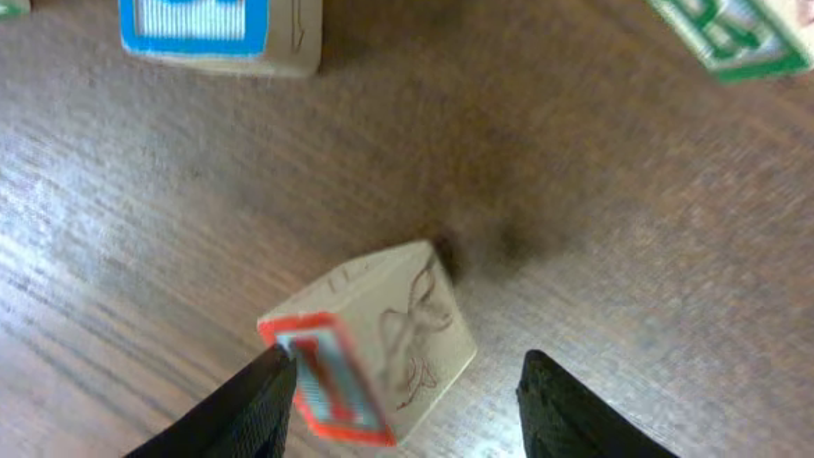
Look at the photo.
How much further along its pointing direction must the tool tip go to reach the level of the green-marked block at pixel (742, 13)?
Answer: 1.2 cm
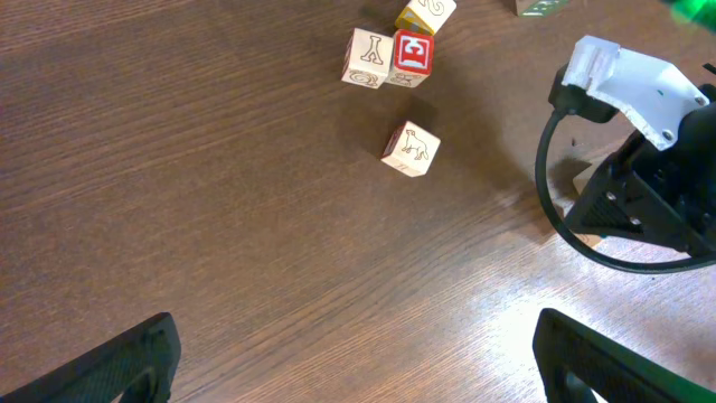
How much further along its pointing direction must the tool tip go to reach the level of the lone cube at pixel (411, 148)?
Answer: 18.8 cm
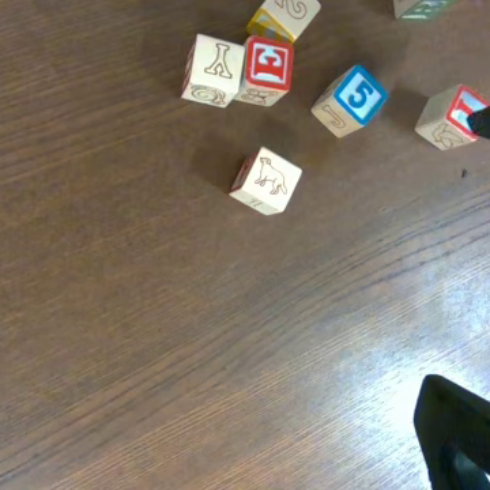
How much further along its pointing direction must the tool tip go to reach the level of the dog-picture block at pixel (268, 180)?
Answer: 18.8 cm
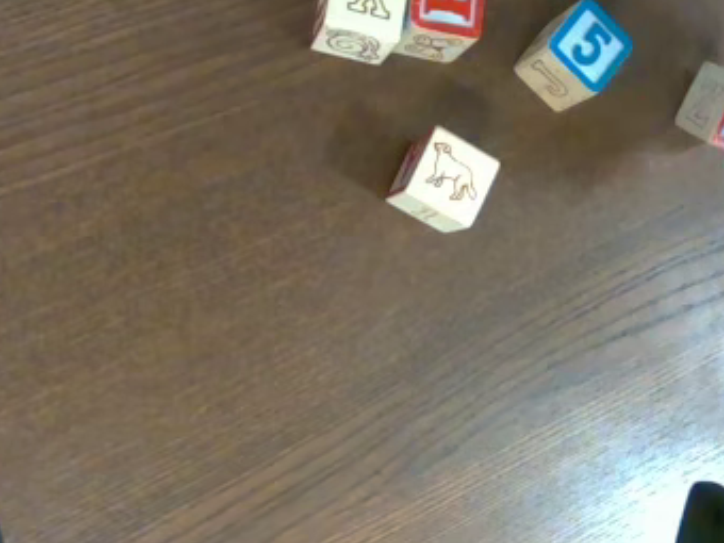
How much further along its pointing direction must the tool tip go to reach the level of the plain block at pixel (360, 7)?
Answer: 21.0 cm
